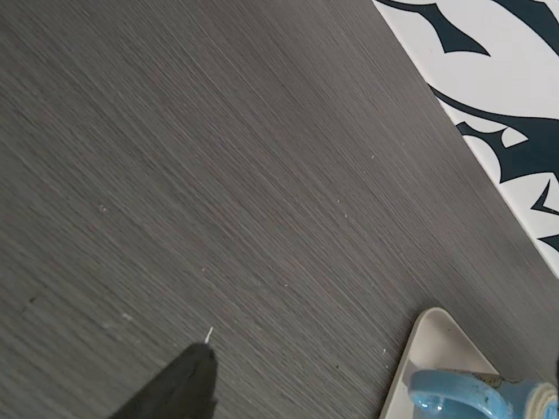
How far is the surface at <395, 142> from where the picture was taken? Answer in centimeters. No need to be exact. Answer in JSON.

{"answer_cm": 41}

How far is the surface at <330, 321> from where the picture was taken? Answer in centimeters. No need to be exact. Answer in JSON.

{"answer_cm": 33}

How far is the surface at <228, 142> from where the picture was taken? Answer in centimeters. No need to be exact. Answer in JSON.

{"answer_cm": 31}

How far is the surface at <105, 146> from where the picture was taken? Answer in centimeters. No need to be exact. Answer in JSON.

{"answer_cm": 27}

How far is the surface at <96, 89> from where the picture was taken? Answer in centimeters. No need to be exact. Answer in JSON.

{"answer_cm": 27}

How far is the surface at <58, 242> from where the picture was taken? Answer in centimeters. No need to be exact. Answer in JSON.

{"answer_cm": 25}

